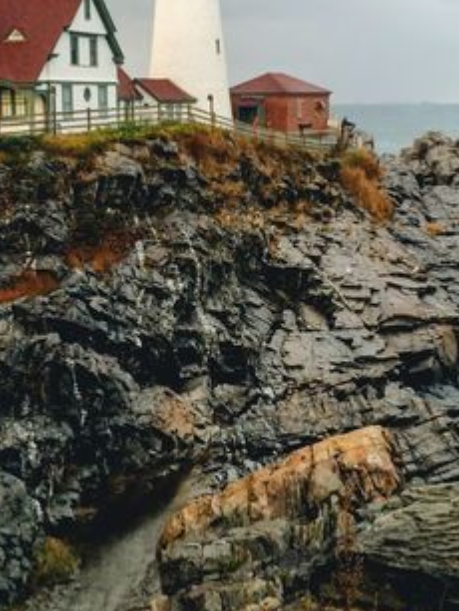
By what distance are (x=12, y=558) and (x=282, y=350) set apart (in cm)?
1048

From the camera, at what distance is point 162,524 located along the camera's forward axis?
2303 cm

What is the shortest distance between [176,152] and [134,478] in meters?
12.1

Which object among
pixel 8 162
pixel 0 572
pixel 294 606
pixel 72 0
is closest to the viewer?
pixel 294 606

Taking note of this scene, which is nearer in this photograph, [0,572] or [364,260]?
[0,572]

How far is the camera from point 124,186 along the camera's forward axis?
2951 cm

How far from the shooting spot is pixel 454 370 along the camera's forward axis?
30781 mm

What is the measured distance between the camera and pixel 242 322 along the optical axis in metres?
29.2

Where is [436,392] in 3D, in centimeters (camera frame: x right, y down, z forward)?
(621, 258, 2941)

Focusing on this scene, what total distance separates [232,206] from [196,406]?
9.01m

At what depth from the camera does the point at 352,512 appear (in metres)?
19.3

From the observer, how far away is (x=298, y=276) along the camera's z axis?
31310 millimetres

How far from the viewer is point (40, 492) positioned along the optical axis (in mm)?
22773

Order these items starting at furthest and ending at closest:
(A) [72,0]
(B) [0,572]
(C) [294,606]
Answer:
(A) [72,0], (B) [0,572], (C) [294,606]

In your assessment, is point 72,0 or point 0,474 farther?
point 72,0

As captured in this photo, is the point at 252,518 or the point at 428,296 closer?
the point at 252,518

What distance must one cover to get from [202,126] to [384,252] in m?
7.96

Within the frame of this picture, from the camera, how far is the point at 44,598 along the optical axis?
20876 mm

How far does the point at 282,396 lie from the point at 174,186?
8.16 m

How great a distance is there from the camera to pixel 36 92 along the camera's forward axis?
36.0 meters

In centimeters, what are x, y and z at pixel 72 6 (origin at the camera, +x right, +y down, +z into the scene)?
(-612, -1161, 3702)

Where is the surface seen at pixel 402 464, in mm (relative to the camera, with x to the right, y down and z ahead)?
(3765, 3422, 21502)

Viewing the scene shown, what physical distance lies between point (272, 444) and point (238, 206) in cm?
1036
